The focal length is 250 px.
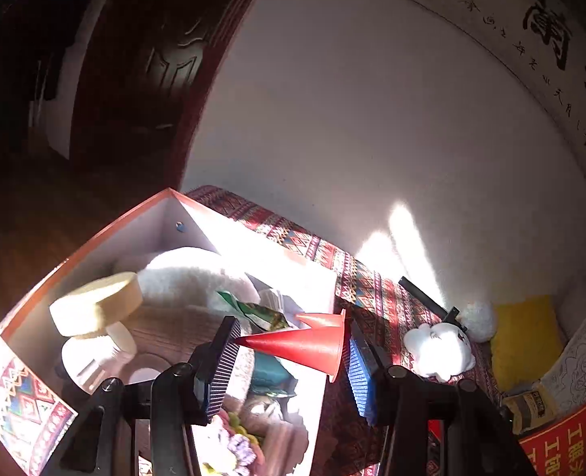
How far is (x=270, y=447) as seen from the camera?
0.171 m

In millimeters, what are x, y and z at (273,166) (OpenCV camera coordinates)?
(-57, -218, 733)

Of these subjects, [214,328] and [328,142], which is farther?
[328,142]

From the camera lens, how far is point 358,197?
0.709m

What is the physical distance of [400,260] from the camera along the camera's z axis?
2.470ft

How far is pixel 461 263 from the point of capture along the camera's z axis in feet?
2.277

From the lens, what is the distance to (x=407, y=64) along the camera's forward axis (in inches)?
19.89

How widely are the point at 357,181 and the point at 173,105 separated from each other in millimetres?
1646

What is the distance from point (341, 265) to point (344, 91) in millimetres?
476

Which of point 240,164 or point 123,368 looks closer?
point 123,368

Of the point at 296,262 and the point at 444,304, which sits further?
the point at 444,304

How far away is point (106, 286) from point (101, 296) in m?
0.017

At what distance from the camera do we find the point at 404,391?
0.062 meters

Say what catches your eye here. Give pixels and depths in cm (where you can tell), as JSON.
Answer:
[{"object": "round yellow sponge", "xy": [97, 304], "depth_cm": 13.9}, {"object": "yellow cushion", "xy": [525, 340]}, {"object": "red plastic cone", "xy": [307, 344], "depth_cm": 10.4}, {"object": "green packet", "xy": [258, 312], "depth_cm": 26.7}, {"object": "white plush toy", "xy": [440, 348], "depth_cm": 40.8}, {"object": "red banner", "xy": [569, 441]}]

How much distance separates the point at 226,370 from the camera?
8.5 cm

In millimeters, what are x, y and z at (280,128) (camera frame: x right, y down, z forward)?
(-34, -323, 679)

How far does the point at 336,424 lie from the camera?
11.13 inches

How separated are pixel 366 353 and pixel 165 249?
1.334 ft
